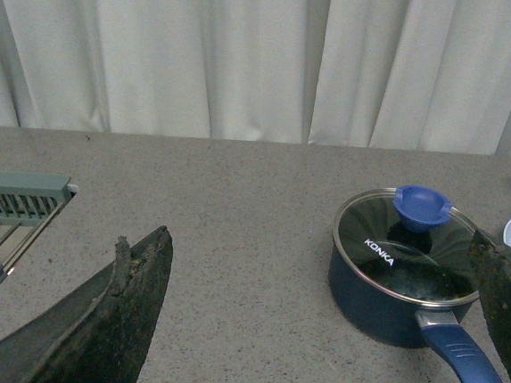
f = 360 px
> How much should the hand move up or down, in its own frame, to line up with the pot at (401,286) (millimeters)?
190 millimetres down
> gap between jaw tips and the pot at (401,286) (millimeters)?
approx 266 millimetres
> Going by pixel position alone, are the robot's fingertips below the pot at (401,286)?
no
